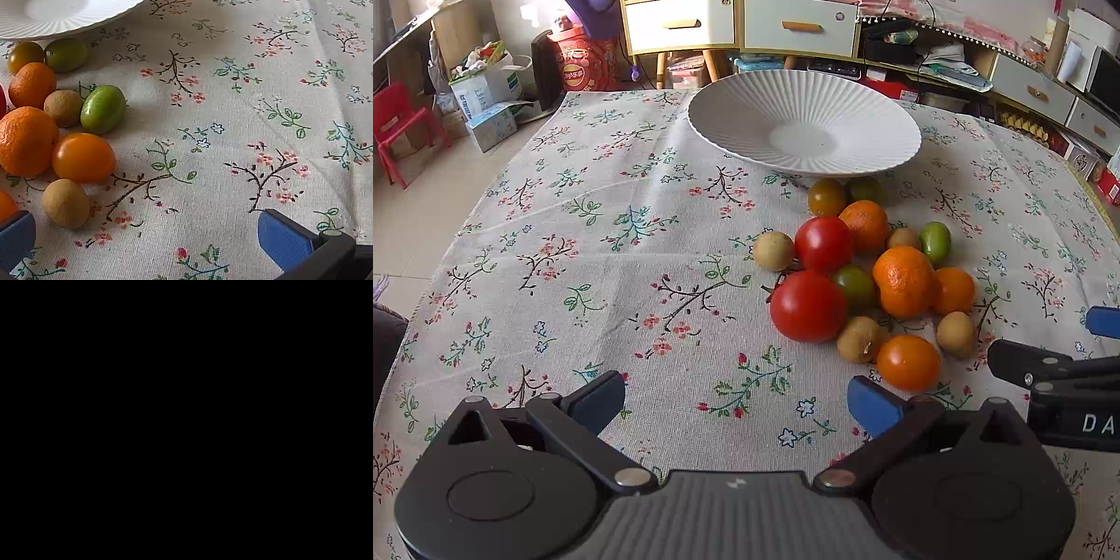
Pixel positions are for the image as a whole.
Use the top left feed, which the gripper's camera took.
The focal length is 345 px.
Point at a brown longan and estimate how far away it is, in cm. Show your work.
Position in the image: (65, 203)
Endpoints: (43, 192), (89, 215)
Apparent size = √((89 − 43)² + (215 − 192)²) = 51 px
Physical size ≈ 2.9 cm
Distance from the camera = focal length × physical size ÷ apparent size = 345 × 2.9 ÷ 51 = 19.6 cm
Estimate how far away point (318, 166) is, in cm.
21.2
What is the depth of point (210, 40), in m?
0.30
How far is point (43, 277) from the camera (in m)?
0.17
